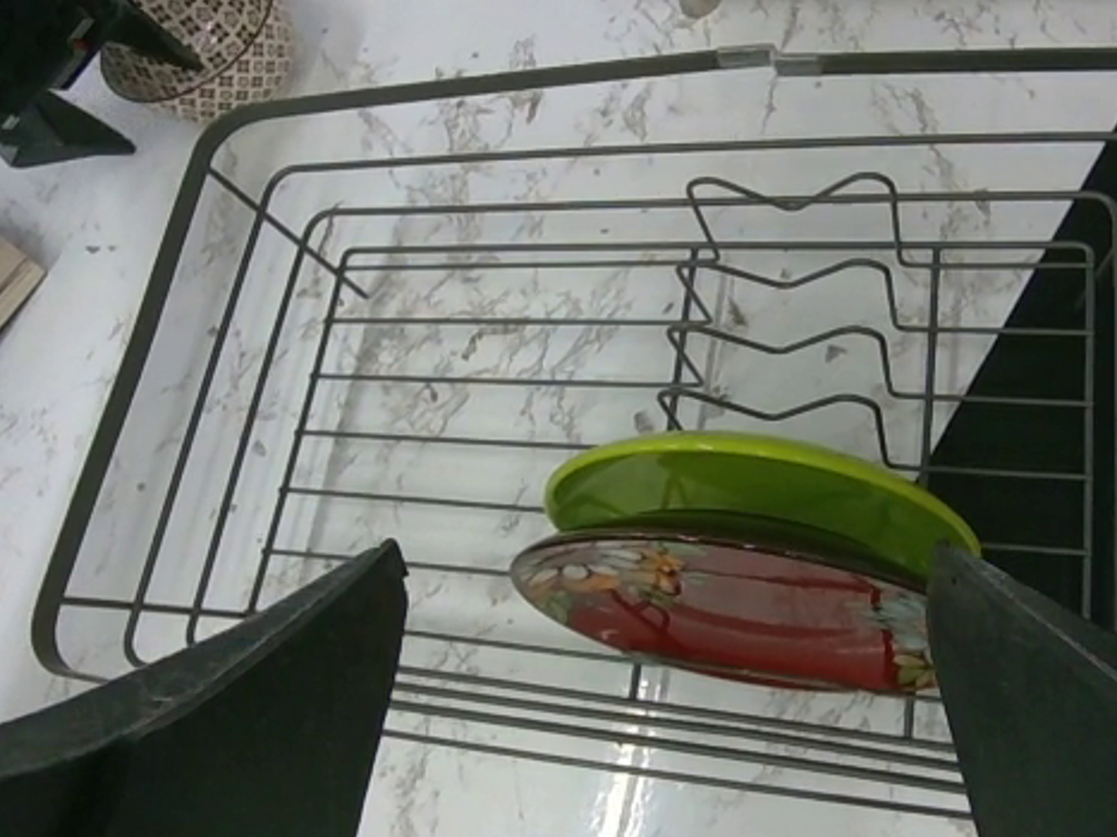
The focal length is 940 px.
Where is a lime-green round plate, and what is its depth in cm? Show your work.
Location: (740, 474)
Opposite edges: (558, 468), (964, 523)
Span in the image = √((964 − 558)² + (523 − 468)²) = 410 px
Real span ≈ 12.6 cm
Distance = focal length × real span ÷ span in the image = 940 × 12.6 ÷ 410 = 28.9 cm
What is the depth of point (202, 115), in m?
0.546
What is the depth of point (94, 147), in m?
0.551
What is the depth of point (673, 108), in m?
0.497
